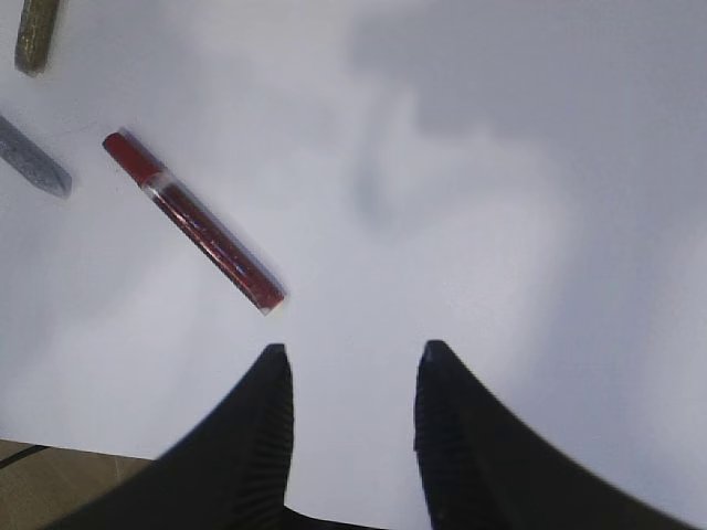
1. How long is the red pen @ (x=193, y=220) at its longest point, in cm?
13.0 centimetres
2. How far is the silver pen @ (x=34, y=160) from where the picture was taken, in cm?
32.3 centimetres
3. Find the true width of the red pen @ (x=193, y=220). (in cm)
1.8 centimetres
